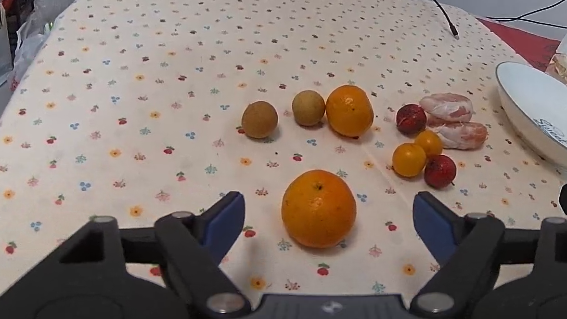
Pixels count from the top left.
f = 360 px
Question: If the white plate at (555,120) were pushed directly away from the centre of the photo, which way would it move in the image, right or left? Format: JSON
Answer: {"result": "right"}

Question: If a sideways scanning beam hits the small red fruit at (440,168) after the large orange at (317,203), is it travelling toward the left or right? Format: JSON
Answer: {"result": "right"}

